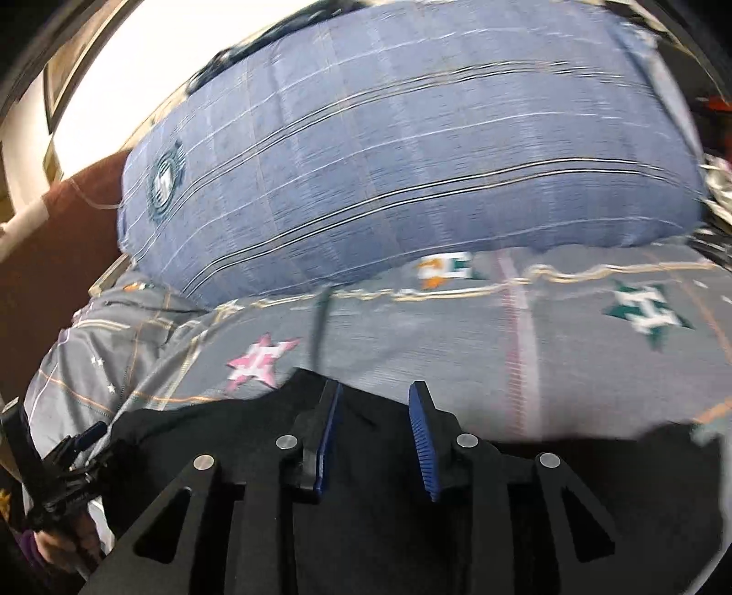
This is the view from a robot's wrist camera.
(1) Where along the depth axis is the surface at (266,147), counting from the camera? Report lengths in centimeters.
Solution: 34.7 centimeters
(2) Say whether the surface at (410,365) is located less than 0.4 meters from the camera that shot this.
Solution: yes
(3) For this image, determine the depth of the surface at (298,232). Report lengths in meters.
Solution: 0.389 meters
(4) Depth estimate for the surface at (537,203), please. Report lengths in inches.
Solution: 11.8 inches
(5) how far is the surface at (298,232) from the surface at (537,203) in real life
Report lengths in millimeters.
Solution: 336 millimeters
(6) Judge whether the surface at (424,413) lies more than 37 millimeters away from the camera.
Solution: yes
